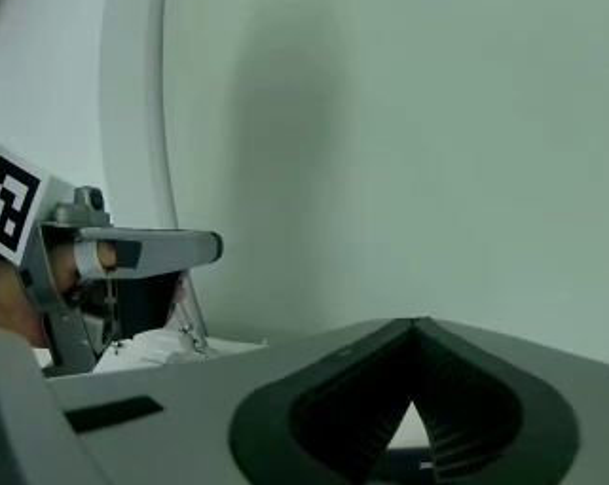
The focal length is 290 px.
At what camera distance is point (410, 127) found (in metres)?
0.442

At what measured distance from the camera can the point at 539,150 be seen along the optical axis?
0.347 meters

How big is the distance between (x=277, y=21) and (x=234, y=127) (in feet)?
0.786

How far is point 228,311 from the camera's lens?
2.560 feet

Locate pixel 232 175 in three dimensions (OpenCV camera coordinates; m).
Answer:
(-0.161, -0.141, 0.649)

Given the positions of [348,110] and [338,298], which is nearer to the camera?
[348,110]

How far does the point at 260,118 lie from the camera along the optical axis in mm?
578

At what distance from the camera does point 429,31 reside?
373 millimetres

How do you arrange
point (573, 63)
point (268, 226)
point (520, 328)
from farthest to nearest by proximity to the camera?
1. point (268, 226)
2. point (520, 328)
3. point (573, 63)

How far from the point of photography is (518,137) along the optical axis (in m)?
0.358

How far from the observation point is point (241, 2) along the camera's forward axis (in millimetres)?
532

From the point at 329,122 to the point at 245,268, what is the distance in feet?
1.247

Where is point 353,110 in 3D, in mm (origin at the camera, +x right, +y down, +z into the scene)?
(78, -236, 481)

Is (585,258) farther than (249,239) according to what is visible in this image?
No

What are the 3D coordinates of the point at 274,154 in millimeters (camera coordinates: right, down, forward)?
(-67, -174, 585)

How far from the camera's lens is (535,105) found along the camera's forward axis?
326 mm

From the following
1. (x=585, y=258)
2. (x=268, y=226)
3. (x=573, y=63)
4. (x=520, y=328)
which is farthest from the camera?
(x=268, y=226)

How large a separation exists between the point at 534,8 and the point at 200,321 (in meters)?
1.056

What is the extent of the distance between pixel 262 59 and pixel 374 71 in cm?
24.5

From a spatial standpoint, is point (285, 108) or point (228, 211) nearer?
point (285, 108)

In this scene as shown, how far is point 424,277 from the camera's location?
20.20 inches

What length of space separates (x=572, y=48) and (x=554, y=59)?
0.138ft

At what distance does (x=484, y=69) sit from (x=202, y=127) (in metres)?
0.616
